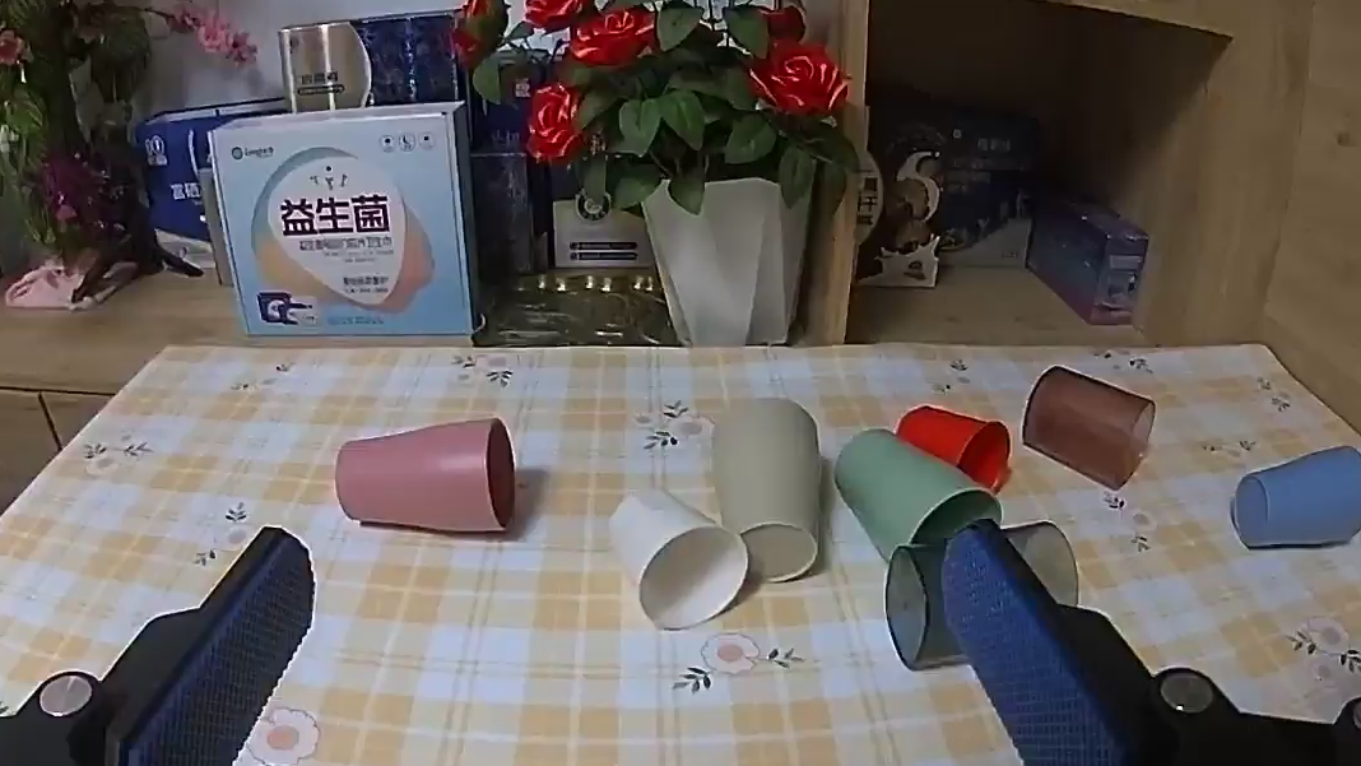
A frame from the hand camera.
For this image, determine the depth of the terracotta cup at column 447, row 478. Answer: 454 millimetres.
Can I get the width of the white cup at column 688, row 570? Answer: 83 millimetres.
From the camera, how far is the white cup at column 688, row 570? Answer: 412 millimetres.
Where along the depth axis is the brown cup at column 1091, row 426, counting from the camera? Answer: 496 millimetres.
